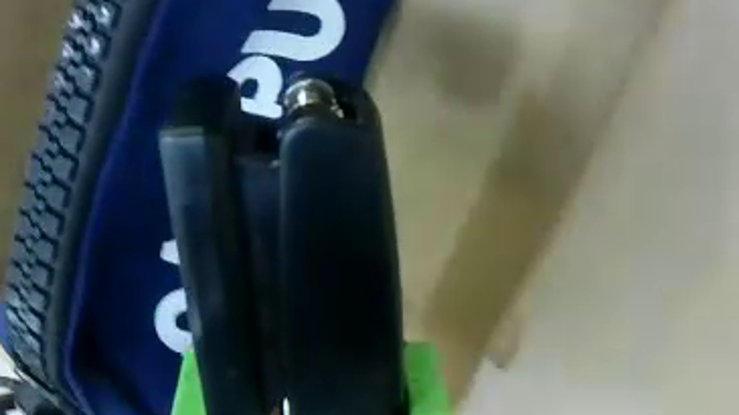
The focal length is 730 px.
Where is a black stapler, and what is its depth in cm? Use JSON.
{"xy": [304, 292], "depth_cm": 11.2}
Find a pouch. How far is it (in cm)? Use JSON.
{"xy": [235, 9], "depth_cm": 18.6}
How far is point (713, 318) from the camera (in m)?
0.21
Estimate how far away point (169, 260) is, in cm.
22.8
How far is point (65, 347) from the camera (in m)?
0.20
